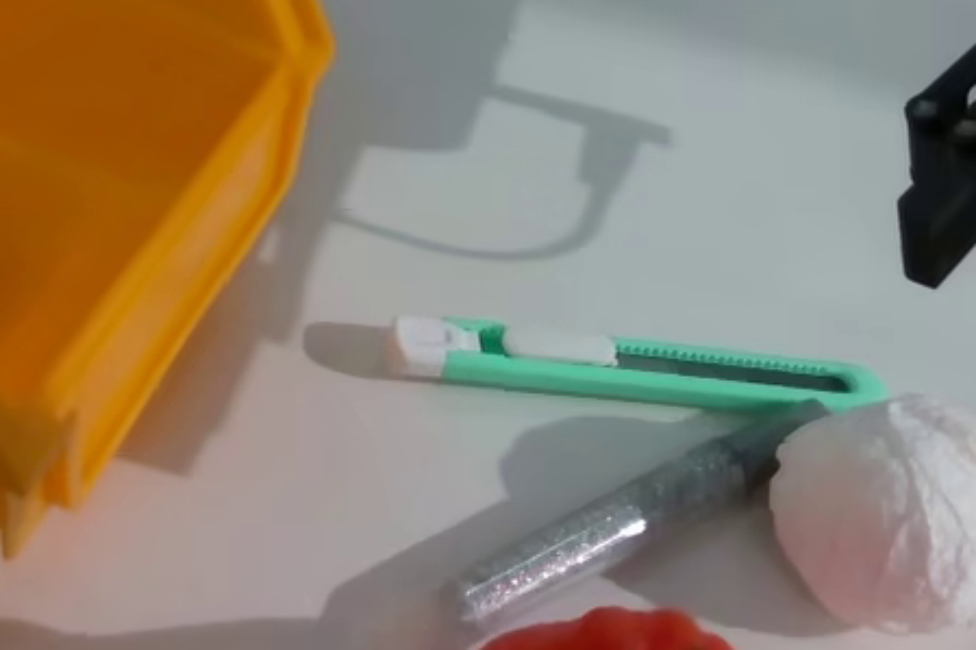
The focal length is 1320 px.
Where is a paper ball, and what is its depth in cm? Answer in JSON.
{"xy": [894, 494], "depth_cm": 27.1}
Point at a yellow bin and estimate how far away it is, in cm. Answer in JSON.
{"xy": [1, 46], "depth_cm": 33.0}
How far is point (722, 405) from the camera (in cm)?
32.7
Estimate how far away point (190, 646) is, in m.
0.265
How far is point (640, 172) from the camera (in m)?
0.394
